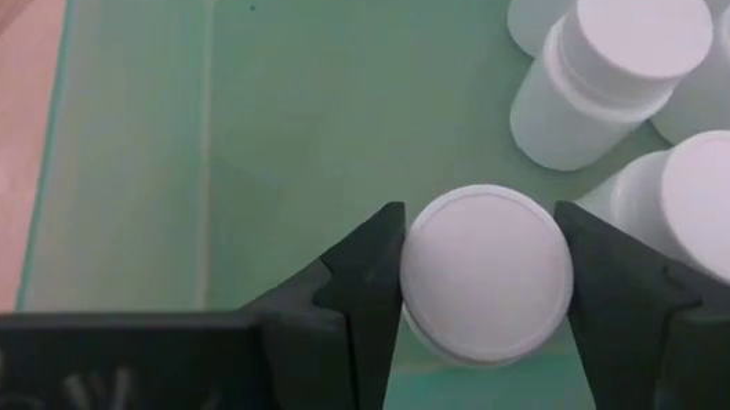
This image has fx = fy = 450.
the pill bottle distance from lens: 9.2 centimeters
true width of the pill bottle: 3.5 centimeters
